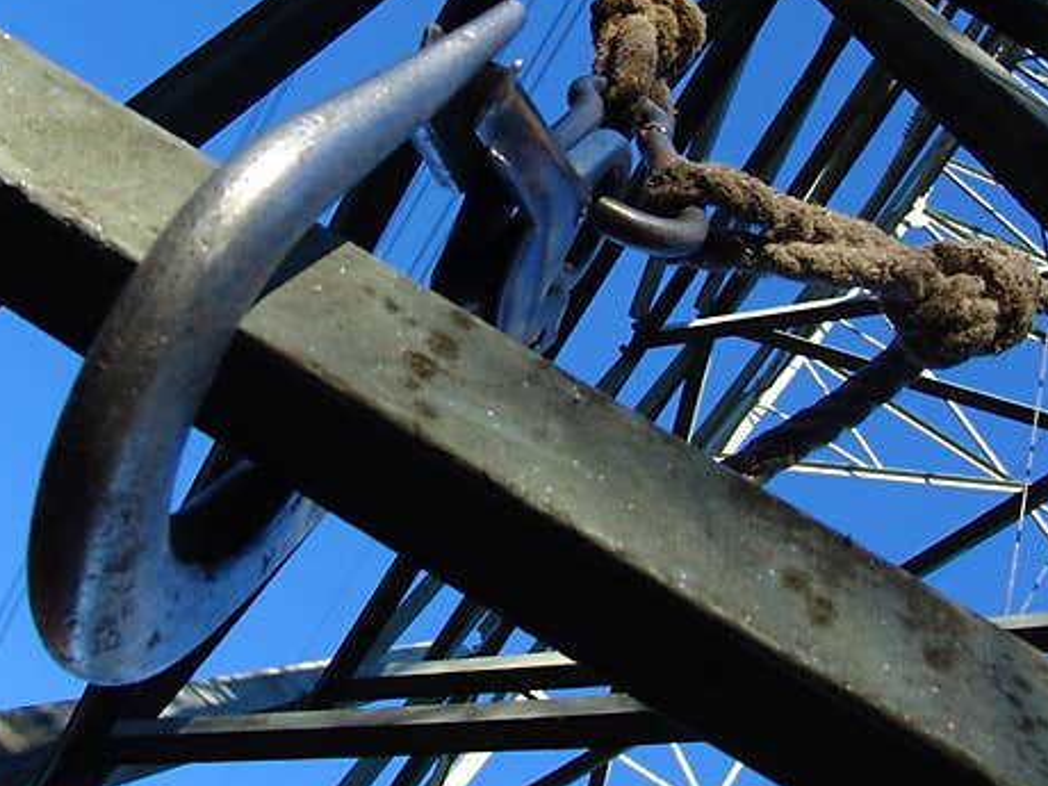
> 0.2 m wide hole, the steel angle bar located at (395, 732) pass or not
Yes
